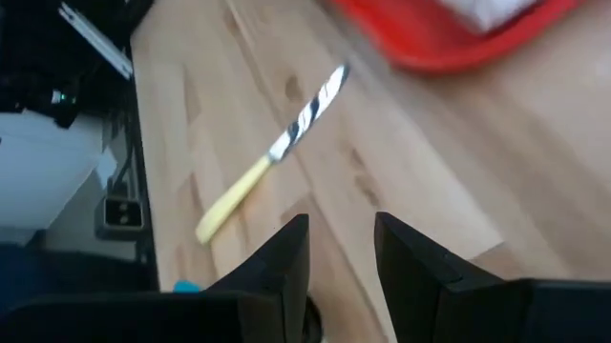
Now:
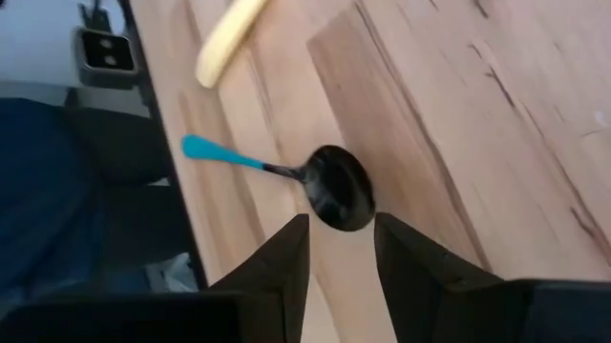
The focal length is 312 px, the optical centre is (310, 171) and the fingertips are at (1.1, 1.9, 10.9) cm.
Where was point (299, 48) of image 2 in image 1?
[273, 219]
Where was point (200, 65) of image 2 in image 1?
[201, 225]
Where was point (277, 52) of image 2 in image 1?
[258, 220]
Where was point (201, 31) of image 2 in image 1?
[203, 202]
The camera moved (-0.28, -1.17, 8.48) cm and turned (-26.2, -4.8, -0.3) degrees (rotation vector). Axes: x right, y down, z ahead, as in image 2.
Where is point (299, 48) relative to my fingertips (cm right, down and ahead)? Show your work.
In image 1: (273, 219)
Lens distortion: small
With the camera's turn undone = (273, 219) rotated by (26.2, 4.8, 0.3) degrees = (299, 73)
Disparity in y = 73 - 48 = 25 px
Pixels from centre = 73 - 171 = -98 px
Depth = (focal length * move down - pixels from centre * move ahead) / disparity = (312 * (-1.17) - (-98) * 8.48) / 25 = (-365.04 - (-831.04)) / 25 = 466 / 25 = 18.6 cm
Right of the camera = (x - centre x) * depth / focal length = (299 - 310) * 18.6 / 312 = -0.7 cm
Down from the camera = (y - centre y) * depth / focal length = (48 - 171) * 18.6 / 312 = -7.3 cm
From the fingertips = (right, down, depth) - fingertips = (-0.7, -7.3, 18.6) - (1.1, 1.9, 10.9) = (-1.8, -9.2, 7.7) cm
Between the fingers? no
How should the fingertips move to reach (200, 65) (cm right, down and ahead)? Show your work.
In image 1: (201, 225)
Lens distortion: small
With the camera's turn undone = (201, 225) rotated by (26.2, 4.8, 0.3) degrees = (228, 79)
Disparity in x = 228 - 200 = 28 px
Pixels from centre = 228 - 310 = -82 px
Depth = (focal length * move right - pixels from centre * move ahead) / disparity = (312 * (-0.28) - (-82) * 8.48) / 28 = (-87.36 - (-695.36)) / 28 = 608 / 28 = 21.7 cm
Right of the camera = (x - centre x) * depth / focal length = (200 - 310) * 21.7 / 312 = -7.7 cm
Down from the camera = (y - centre y) * depth / focal length = (65 - 171) * 21.7 / 312 = -7.4 cm
From the fingertips = (right, down, depth) - fingertips = (-7.7, -7.4, 21.7) - (1.1, 1.9, 10.9) = (-8.8, -9.3, 10.8) cm
Between the fingers? no
